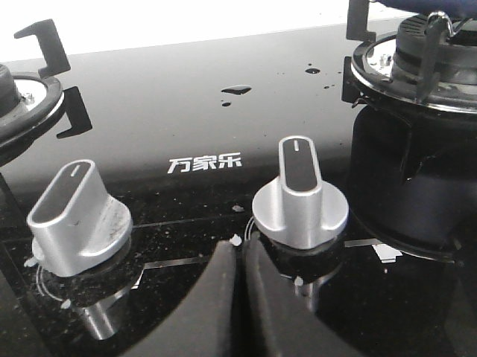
Lateral offset, tool tip to the silver knob located at x=299, y=199, in centimetres? No need to be exact. Tell me briefly.
Around 2 cm to the right.
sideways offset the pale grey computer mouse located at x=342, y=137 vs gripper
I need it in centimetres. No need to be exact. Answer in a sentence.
This photo doesn't show any pale grey computer mouse.
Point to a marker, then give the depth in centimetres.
I can't answer that: there isn't a marker in the photo.
